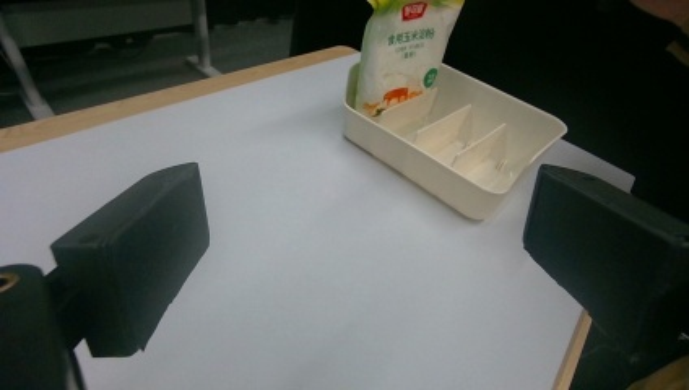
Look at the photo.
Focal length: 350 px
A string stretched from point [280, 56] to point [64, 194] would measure 2.03 m.
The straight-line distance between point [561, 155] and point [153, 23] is 1.78 m.
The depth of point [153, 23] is 1.61 m.
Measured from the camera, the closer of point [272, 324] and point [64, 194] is point [272, 324].
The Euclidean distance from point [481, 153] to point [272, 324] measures 0.32 m.
